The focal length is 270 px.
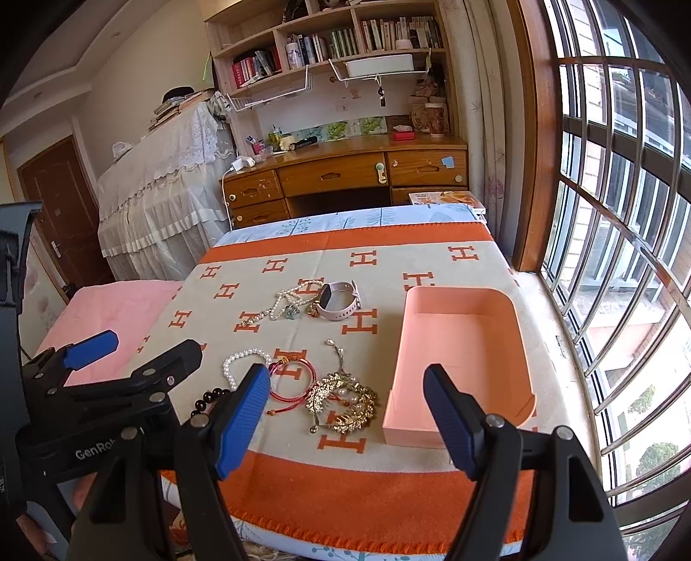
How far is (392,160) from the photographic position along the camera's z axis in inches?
38.07

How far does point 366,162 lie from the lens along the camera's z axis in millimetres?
995

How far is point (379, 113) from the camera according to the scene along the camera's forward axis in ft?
4.118

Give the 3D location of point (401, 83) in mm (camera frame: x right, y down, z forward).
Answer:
(306, -1190, 1089)

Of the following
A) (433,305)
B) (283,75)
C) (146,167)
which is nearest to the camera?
(433,305)

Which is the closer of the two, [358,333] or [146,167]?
[358,333]

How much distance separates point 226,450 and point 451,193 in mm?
1011

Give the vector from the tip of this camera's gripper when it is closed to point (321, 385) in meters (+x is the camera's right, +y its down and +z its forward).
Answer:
(-0.029, 0.061, 0.151)

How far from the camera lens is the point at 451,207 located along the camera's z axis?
0.562 metres

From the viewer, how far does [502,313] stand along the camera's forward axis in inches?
10.92

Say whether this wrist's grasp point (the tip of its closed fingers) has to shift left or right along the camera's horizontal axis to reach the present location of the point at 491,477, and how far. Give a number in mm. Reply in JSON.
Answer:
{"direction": "right", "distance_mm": 37}

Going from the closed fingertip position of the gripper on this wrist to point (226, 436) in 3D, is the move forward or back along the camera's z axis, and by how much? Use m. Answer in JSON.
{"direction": "back", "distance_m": 0.060}

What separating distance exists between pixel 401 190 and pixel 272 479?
1095mm

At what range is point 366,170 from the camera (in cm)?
102.1

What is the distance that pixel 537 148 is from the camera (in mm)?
554

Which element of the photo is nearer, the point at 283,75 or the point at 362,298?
the point at 362,298

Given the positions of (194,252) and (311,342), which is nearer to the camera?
(311,342)

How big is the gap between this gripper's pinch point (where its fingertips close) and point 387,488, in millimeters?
149

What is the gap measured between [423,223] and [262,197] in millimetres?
947

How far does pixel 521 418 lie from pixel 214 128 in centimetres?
165.2

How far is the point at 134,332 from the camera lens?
0.654 metres

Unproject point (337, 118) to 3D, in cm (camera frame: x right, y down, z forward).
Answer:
(-5.3, -106.8, 132.1)

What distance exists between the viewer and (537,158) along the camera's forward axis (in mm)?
575

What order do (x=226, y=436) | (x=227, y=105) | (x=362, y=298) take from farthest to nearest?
(x=227, y=105) → (x=362, y=298) → (x=226, y=436)

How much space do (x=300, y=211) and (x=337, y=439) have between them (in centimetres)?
120.1

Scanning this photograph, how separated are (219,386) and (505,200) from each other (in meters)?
1.144

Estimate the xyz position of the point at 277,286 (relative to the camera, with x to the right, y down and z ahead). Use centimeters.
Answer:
(-12.0, -1.8, 44.7)
